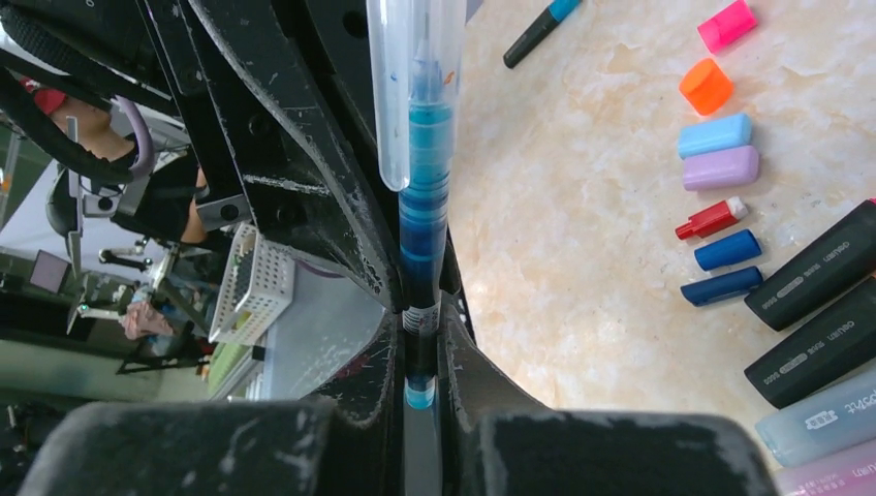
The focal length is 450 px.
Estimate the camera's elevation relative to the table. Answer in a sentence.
It's 28.6 cm up.
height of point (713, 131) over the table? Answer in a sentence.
Its height is 2.0 cm.
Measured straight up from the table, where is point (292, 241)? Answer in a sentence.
It's 24.2 cm up.
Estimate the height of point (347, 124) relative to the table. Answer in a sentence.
It's 25.1 cm up.
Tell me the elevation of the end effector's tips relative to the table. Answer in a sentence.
I'd estimate 19.9 cm.
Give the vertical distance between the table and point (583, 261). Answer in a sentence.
Its height is 0.0 cm.
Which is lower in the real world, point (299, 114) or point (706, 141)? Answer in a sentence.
Point (706, 141) is lower.
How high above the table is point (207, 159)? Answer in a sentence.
Its height is 27.2 cm.
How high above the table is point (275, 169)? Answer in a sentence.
It's 25.5 cm up.
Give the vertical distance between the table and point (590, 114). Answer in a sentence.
It's 0.0 cm up.
